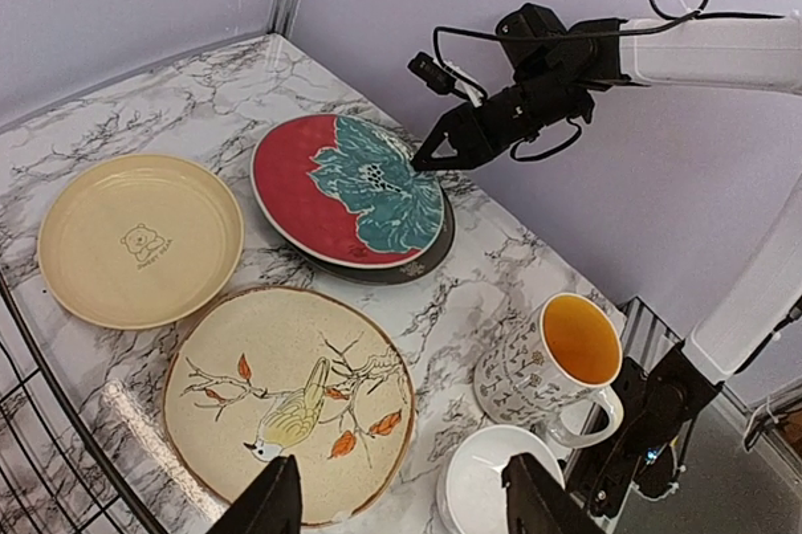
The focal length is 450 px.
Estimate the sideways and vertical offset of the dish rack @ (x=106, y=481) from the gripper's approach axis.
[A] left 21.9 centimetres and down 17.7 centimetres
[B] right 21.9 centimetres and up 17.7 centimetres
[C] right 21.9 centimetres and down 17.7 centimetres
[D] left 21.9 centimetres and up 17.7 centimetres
A
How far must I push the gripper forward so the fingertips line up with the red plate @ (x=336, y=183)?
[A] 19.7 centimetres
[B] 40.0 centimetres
B
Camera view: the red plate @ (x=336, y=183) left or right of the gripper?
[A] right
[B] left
B
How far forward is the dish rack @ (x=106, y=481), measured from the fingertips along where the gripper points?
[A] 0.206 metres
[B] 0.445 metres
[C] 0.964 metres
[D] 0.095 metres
D
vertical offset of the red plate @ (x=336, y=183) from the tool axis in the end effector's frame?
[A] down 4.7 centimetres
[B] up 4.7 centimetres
A
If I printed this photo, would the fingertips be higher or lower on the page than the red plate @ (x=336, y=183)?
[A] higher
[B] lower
B
